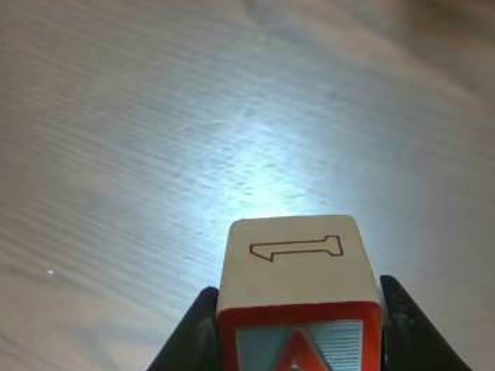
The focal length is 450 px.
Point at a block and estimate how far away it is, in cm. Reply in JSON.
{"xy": [299, 301], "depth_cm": 8.1}
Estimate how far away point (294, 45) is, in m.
0.19
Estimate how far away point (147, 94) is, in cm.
21.3
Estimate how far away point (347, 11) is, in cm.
18.1
